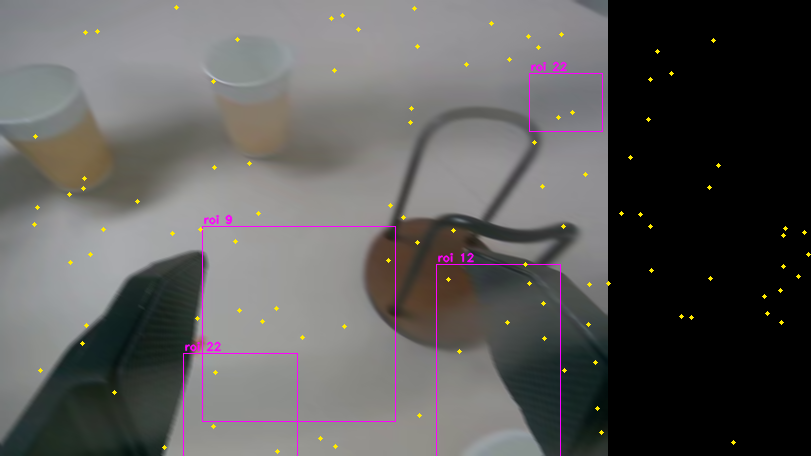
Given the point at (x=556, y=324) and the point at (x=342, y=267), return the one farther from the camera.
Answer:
point at (x=342, y=267)
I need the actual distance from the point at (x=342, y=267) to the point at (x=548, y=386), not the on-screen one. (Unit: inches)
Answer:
8.5
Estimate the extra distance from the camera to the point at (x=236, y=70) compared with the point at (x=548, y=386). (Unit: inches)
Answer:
9.6
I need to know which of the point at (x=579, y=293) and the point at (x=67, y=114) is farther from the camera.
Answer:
point at (x=67, y=114)
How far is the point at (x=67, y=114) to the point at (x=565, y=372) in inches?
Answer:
13.0
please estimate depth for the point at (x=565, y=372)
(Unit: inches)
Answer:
2.6
